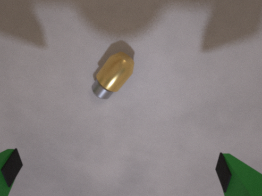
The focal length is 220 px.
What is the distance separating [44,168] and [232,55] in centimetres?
23.2

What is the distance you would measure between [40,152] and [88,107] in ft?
0.282

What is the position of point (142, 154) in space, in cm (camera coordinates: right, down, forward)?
(1.3, 6.1, 23.8)

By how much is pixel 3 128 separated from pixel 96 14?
15.6 cm

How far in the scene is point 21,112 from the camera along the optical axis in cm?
21.7

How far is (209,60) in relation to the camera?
179mm

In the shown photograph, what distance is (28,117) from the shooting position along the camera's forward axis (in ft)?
0.722

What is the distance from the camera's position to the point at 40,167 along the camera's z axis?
10.14 inches

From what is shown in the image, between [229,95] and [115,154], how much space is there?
0.428 ft

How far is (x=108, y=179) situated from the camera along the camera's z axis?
262 millimetres

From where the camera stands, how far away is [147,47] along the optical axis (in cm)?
17.6

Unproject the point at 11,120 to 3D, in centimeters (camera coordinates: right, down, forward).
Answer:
(-12.1, 2.3, 22.3)

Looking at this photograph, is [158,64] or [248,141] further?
[248,141]

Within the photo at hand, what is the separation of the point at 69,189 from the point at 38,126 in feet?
0.329

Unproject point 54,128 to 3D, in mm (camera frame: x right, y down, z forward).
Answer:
(-78, 32, 226)

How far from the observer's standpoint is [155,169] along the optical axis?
25.0 cm

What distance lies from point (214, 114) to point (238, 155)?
2.49 inches

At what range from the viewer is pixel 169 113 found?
0.684ft

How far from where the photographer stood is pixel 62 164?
0.830 ft
